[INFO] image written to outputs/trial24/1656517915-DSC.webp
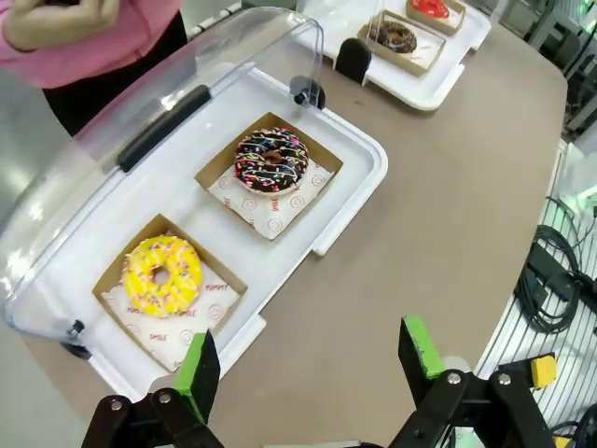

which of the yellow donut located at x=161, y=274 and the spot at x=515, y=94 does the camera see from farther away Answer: The spot at x=515, y=94
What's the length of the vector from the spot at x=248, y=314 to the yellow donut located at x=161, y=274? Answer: 0.109 m
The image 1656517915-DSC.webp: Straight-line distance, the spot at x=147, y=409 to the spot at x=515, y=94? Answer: 0.771 m
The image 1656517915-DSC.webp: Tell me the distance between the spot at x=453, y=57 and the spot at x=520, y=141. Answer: 0.212 m
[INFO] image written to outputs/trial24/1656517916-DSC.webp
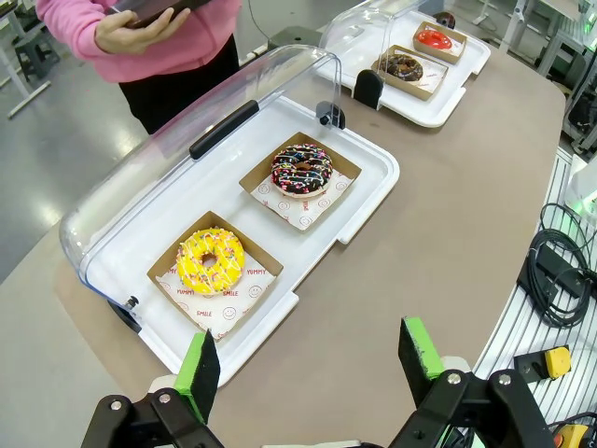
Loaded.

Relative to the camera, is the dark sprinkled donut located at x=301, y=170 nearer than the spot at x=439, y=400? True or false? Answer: False
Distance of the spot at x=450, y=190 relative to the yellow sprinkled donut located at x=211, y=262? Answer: 0.399 m
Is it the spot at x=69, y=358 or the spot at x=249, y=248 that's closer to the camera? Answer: The spot at x=249, y=248
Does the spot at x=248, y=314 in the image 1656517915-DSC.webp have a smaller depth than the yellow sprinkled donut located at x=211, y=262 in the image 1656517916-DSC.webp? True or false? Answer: True
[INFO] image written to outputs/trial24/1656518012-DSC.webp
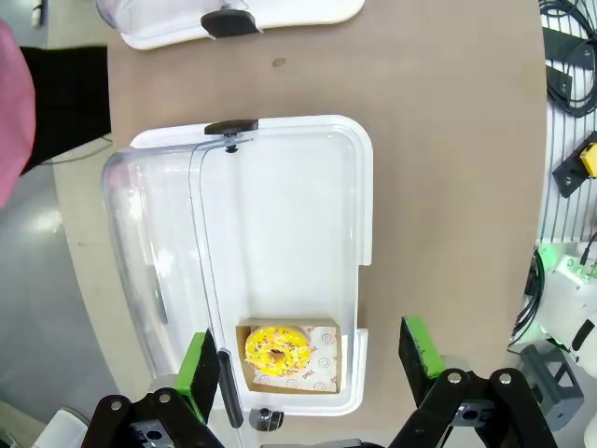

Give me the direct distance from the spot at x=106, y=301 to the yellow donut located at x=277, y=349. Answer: 1.511 m
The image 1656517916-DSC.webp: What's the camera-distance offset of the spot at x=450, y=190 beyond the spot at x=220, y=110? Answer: 0.183 m
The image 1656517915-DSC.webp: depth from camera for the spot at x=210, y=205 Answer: 0.421 m
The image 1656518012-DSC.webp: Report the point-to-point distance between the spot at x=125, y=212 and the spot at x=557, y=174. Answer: 0.724 m
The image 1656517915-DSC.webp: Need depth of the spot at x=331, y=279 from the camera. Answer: 0.402 m
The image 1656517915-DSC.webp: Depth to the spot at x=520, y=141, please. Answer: 0.517 m
